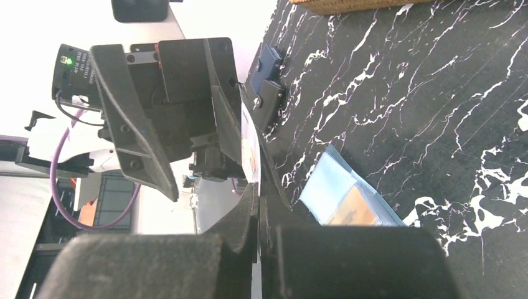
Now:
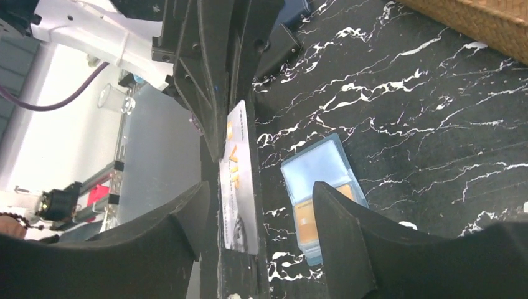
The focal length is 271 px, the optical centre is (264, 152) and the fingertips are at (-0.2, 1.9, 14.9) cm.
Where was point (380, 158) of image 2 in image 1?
[374, 148]
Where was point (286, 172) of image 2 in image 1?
[305, 200]
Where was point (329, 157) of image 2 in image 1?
[330, 168]
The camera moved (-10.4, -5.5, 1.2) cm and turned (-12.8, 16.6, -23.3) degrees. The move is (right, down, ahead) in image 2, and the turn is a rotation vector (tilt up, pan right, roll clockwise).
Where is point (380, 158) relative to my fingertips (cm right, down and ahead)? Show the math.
In image 1: (374, 148)
Lens distortion: small
With the camera's turn undone = (374, 148) rotated by (12.8, -16.6, 23.3) degrees = (298, 117)
Shift in x = 298 − 380 = -82 px
Pixels from centre = 298 − 264 = 34 px
Depth = (focal length × move right − pixels from centre × move ahead) ÷ shift = (271 × (-10.4) − 34 × 1.2) ÷ (-82) = (-2818.4 − 40.8) ÷ (-82) = -2859.2 ÷ (-82) = 34.9 cm
Right of the camera = (x − centre x) × depth ÷ focal length = (380 − 264) × 34.9 ÷ 271 = 14.9 cm
Down from the camera = (y − centre y) × depth ÷ focal length = (158 − 152) × 34.9 ÷ 271 = 0.8 cm
From the fingertips = (right, down, depth) − fingertips = (14.9, 0.8, 34.9) − (-0.2, 1.9, 14.9) = (15.1, -1.1, 20.0) cm
Would the fingertips close on that exact spot? no
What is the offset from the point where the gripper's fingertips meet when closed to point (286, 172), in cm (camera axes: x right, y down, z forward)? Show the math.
In image 1: (305, 200)
Lens distortion: small
With the camera's turn undone = (305, 200) rotated by (12.8, -16.6, 23.3) degrees = (218, 137)
Shift in x = 218 − 286 = -68 px
Pixels from centre = 218 − 264 = -46 px
Depth = (focal length × move right − pixels from centre × move ahead) ÷ shift = (271 × (-10.4) − (-46) × 1.2) ÷ (-68) = (-2818.4 − (-55.2)) ÷ (-68) = -2763.2 ÷ (-68) = 40.6 cm
Right of the camera = (x − centre x) × depth ÷ focal length = (286 − 264) × 40.6 ÷ 271 = 3.3 cm
Down from the camera = (y − centre y) × depth ÷ focal length = (172 − 152) × 40.6 ÷ 271 = 3.0 cm
From the fingertips = (right, down, depth) − fingertips = (3.3, 3.0, 40.6) − (-0.2, 1.9, 14.9) = (3.5, 1.1, 25.7) cm
Would the fingertips close on that exact spot? no
